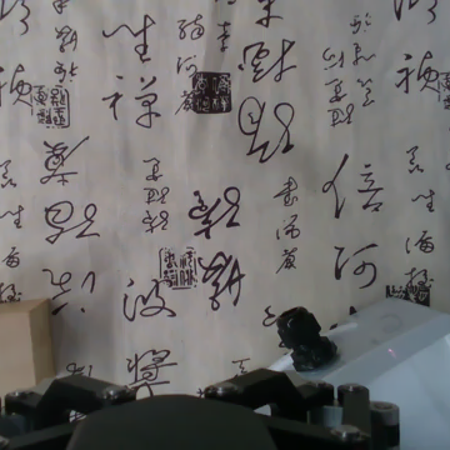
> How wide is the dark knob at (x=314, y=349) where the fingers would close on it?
I'd say 2.3 cm.
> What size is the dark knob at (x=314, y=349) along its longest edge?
3.8 cm.
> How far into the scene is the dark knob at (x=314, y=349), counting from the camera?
Looks like 34.4 cm.
